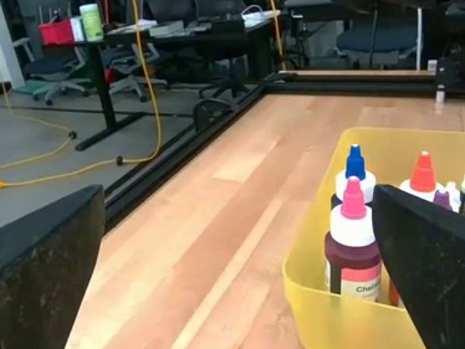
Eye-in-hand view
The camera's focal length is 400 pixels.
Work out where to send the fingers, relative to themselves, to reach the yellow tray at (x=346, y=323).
Right by 74mm, then down by 132mm, then forward by 89mm
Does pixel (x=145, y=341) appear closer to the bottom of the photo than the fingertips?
Yes
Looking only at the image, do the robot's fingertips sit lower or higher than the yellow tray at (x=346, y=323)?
Higher
